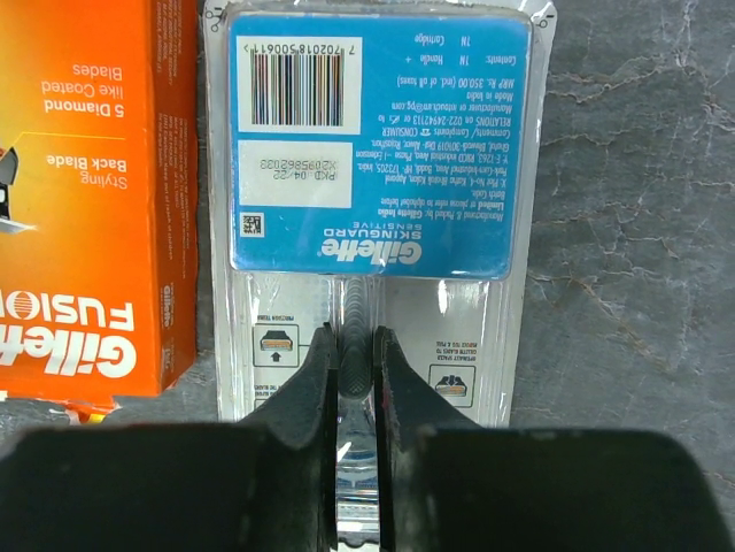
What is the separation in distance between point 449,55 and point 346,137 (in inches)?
1.39

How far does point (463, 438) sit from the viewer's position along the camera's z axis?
0.033m

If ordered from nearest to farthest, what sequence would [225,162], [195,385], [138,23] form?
[138,23]
[225,162]
[195,385]

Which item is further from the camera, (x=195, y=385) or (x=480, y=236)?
(x=195, y=385)

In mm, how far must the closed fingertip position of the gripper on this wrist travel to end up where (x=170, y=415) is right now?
78

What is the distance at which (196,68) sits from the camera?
13.7cm

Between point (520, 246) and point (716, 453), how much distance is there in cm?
10.9

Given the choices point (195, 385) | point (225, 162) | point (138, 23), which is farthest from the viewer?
point (195, 385)

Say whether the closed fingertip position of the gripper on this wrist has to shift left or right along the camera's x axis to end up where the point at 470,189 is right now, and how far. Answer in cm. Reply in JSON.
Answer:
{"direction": "right", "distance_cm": 3.2}

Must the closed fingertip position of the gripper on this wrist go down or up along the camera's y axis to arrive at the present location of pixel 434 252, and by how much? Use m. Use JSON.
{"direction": "up", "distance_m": 0.028}

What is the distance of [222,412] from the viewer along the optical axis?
0.161 m

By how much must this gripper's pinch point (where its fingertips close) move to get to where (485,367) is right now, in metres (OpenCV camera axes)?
(0.042, 0.010, 0.003)

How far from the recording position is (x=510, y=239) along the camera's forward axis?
0.131 meters

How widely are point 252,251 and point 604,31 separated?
0.408ft

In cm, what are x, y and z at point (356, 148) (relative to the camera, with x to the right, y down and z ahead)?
(-0.3, -3.6, 12.7)

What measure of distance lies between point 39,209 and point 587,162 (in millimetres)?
165

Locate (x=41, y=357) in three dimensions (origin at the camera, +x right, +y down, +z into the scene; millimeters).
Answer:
(-100, 25, 137)

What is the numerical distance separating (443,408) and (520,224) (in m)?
0.078

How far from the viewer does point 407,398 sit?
0.288 ft

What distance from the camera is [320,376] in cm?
10.1

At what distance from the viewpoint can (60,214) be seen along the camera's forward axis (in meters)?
0.127

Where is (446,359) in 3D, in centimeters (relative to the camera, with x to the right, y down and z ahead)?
(2.7, 2.8, 15.1)

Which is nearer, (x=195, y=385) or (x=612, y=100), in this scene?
(x=612, y=100)

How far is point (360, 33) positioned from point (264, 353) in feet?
0.338

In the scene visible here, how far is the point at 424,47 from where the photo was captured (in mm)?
121

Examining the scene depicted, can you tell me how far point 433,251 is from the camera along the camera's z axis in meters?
0.133
